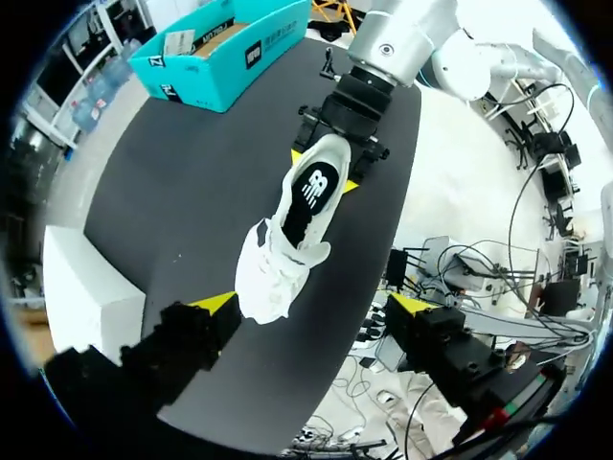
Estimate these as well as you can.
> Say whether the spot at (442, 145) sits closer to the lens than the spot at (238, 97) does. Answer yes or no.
no
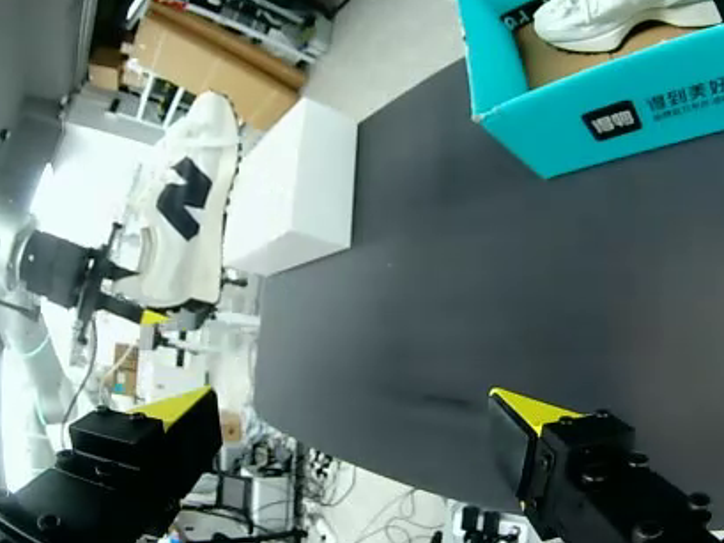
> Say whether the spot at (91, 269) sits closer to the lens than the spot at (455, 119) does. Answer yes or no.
yes
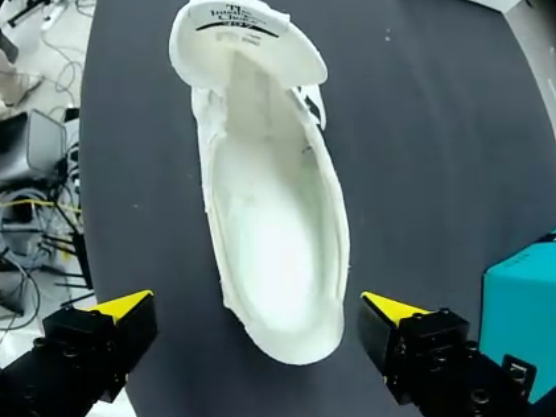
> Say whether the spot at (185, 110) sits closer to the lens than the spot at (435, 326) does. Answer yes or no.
no
